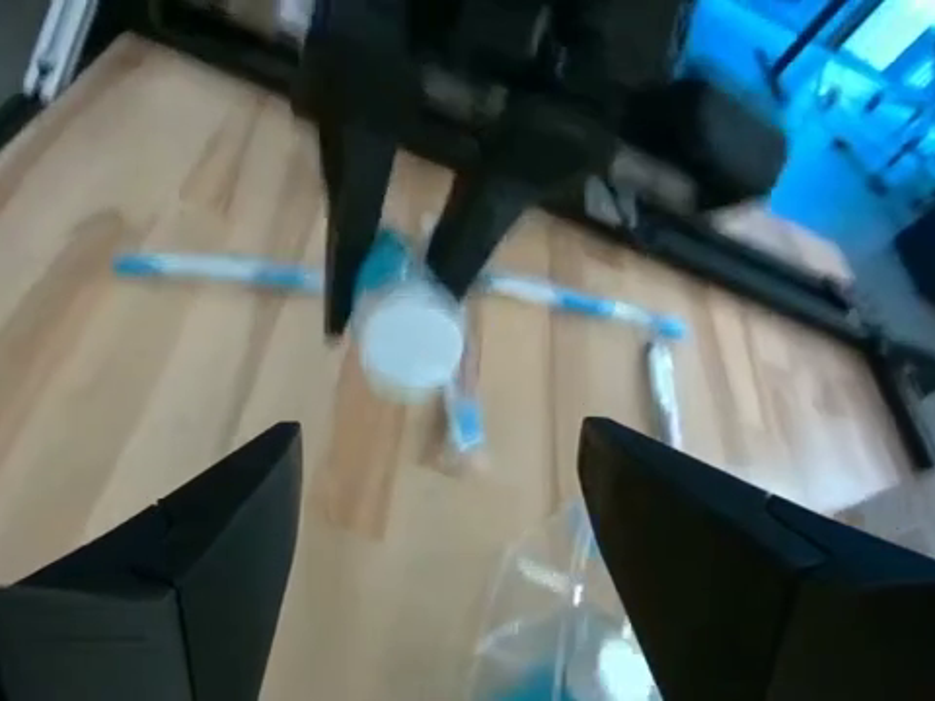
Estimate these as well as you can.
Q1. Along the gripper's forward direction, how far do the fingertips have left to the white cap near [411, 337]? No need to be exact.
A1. 1 inch

